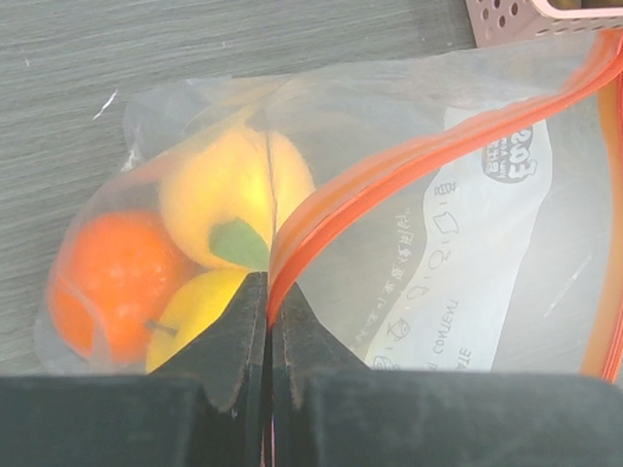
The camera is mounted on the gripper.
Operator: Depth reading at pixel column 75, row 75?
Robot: ~33.8 centimetres
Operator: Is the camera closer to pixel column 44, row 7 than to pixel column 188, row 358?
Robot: no
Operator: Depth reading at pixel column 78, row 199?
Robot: ~32.7 centimetres
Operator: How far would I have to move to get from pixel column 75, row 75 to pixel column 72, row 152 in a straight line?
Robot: ~5.2 centimetres
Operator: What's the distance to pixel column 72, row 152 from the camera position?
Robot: ~33.0 centimetres
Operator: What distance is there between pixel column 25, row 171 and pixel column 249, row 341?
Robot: ~28.3 centimetres
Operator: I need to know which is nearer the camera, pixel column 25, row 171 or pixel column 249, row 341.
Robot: pixel column 249, row 341
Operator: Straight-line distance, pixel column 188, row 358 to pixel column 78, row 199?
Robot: ~27.1 centimetres
